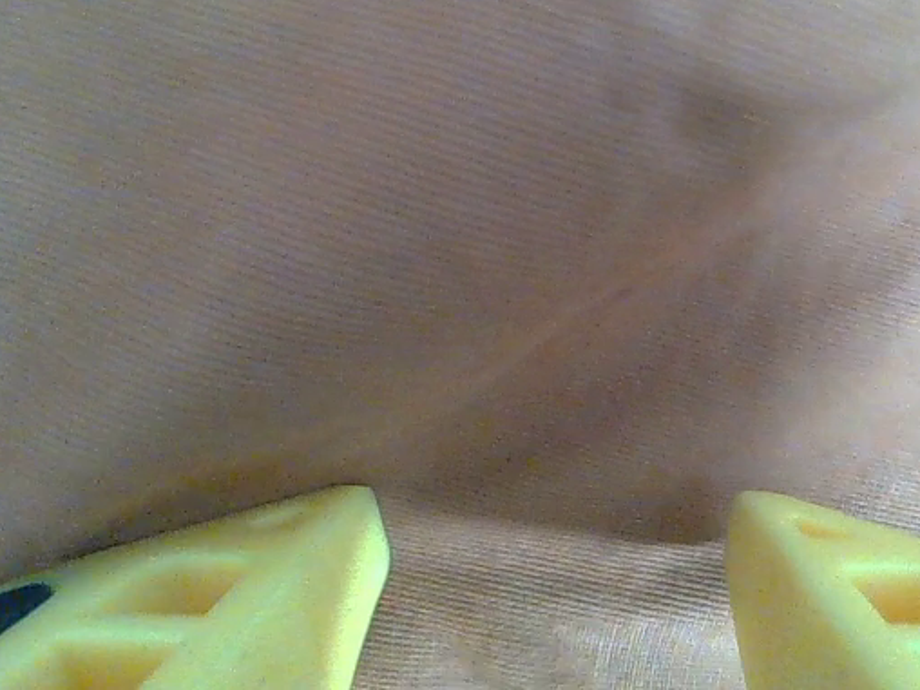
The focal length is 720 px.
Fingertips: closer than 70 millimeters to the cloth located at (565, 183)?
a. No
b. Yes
b

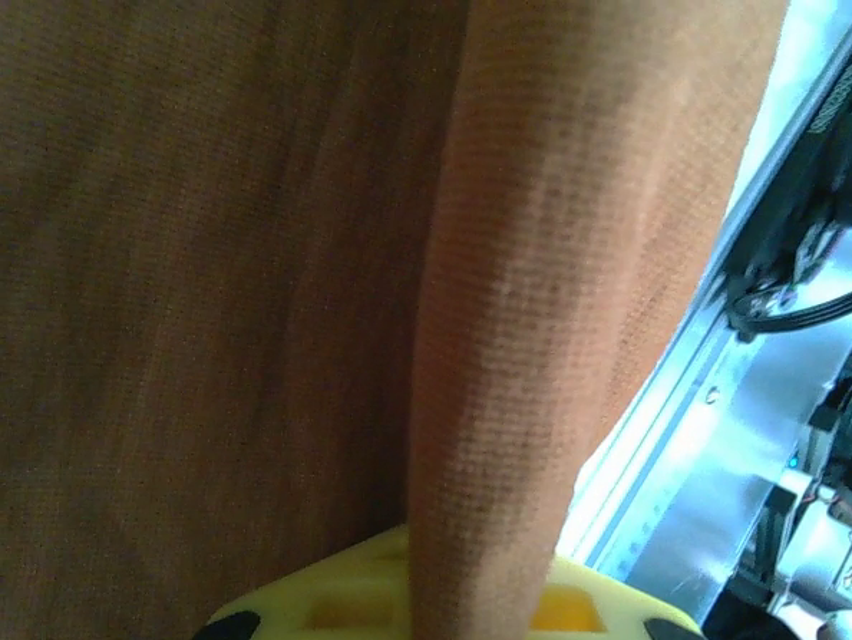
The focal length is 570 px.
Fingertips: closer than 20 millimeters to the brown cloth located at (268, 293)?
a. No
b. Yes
a

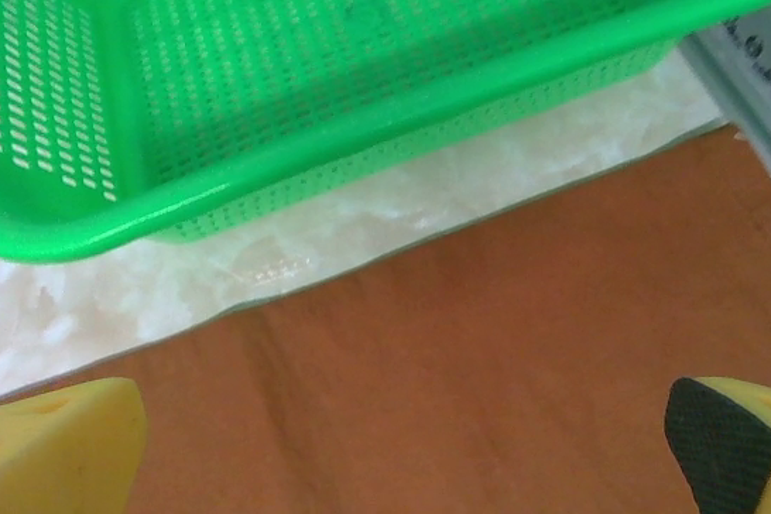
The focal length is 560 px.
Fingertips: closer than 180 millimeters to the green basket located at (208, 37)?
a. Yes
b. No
b

